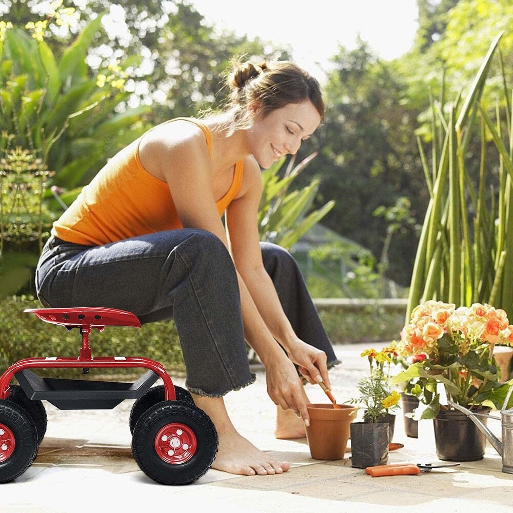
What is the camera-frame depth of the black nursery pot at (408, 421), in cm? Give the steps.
Edge pixels: (410, 394), (410, 438)
Actual size parallel to the image plane ≈ 13.5 cm
Size in pixels = 438 − 394 = 44 px
Focal length ≈ 740 px
Depth = focal length × actual size / size in pixels = 740 × 13.5 / 44 = 227.0 cm
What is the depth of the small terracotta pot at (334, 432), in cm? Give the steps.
Edge pixels: (331, 403), (331, 460)
Actual size parallel to the image plane ≈ 14.5 cm
Size in pixels = 460 − 403 = 57 px
Depth = focal length × actual size / size in pixels = 740 × 14.5 / 57 = 188.2 cm
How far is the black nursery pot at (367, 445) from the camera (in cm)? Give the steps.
Edge pixels: (363, 422), (363, 469)
Actual size parallel to the image plane ≈ 11.3 cm
Size in pixels = 469 − 422 = 47 px
Depth = focal length × actual size / size in pixels = 740 × 11.3 / 47 = 177.9 cm
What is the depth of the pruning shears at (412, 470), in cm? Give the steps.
Edge pixels: (365, 469), (459, 465)
Actual size parallel to the image plane ≈ 21.7 cm
Size in pixels = √((459 − 365)² + (469 − 465)²) = 94 px
Depth = focal length × actual size / size in pixels = 740 × 21.7 / 94 = 170.8 cm
